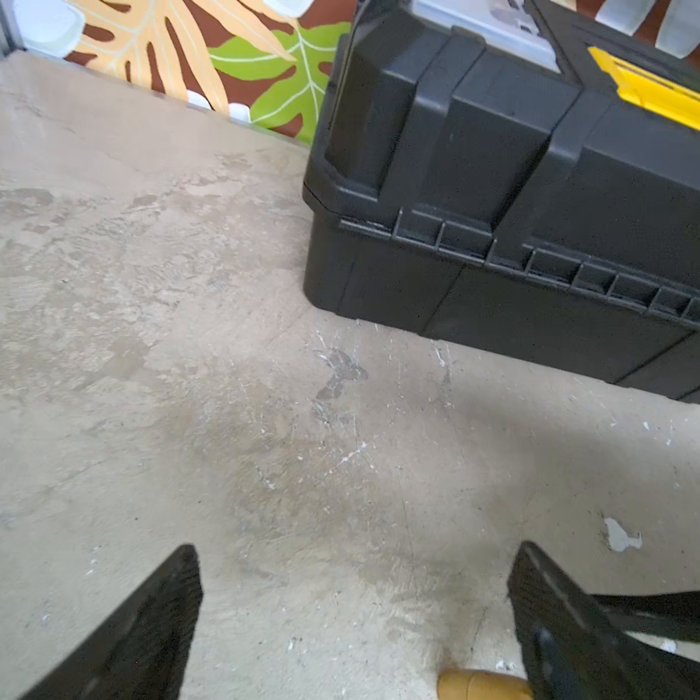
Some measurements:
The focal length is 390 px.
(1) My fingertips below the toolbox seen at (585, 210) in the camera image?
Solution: Yes.
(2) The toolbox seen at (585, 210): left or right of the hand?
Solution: Right, judging by the image.
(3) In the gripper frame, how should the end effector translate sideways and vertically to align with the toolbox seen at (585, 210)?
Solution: It's 124 millimetres right and 51 millimetres up.
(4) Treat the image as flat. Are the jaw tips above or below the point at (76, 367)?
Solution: In the image, the jaw tips are below the point at (76, 367).
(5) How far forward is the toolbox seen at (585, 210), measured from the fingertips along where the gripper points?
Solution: Around 164 millimetres to go.
